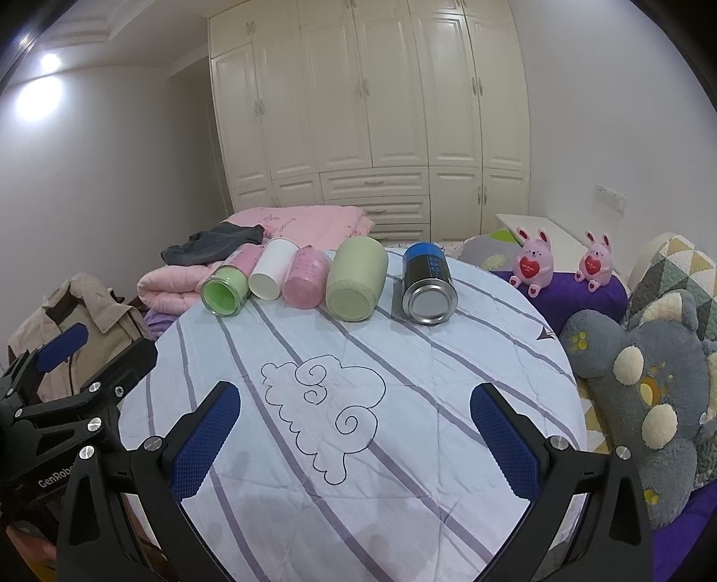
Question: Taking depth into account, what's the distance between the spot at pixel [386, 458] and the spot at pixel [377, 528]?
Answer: 5.8 centimetres.

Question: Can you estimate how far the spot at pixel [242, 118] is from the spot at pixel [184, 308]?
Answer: 163.2 centimetres.

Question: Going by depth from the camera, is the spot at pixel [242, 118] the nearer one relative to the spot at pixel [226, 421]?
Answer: No.

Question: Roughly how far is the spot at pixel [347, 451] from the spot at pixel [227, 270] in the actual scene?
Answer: 31.3 centimetres.

